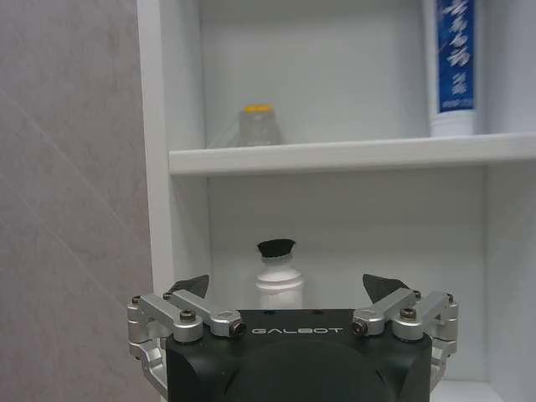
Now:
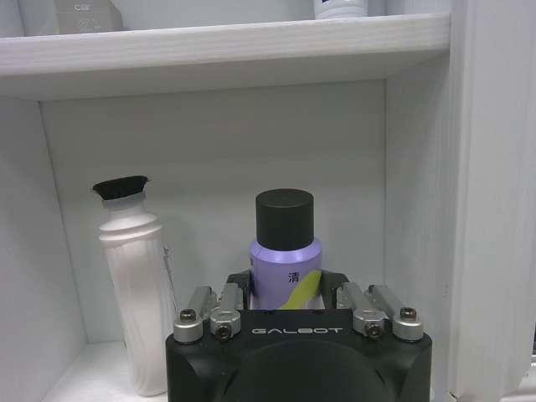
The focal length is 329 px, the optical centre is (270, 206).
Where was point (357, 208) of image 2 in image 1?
[457, 274]
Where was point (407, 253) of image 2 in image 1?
[512, 319]
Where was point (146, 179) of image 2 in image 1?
[293, 243]
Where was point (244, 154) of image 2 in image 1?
[359, 223]
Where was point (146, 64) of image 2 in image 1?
[317, 167]
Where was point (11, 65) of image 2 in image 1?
[227, 166]
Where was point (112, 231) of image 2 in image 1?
[268, 282]
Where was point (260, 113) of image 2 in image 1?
[375, 191]
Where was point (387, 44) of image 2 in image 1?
[499, 156]
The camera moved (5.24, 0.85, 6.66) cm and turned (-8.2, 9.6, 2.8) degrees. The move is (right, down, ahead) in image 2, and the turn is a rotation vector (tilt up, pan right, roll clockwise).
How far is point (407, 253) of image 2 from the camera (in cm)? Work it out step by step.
Match in image 1: (512, 319)
Lens distortion: small
Without the rotation = (512, 319) rotated by (8.2, -9.6, -2.8) degrees = (433, 251)
Shift in x = 433 - 407 = 26 px
Pixels from centre = 433 - 270 = 163 px
Depth = (focal length * move right - pixels from centre * move ahead) / shift = (329 * 5.24 - 163 * 6.66) / 26 = (1723.96 - 1085.58) / 26 = 638.38 / 26 = 24.6 cm
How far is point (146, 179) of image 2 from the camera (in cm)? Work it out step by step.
Match in image 1: (293, 243)
Lens distortion: small
Without the rotation = (293, 243) rotated by (8.2, -9.6, -2.8) degrees = (238, 196)
Shift in x = 238 - 146 = 92 px
Pixels from centre = 238 - 270 = -32 px
Depth = (focal length * move right - pixels from centre * move ahead) / shift = (329 * 5.24 - (-32) * 6.66) / 92 = (1723.96 - (-213.12)) / 92 = 1937.08 / 92 = 21.1 cm
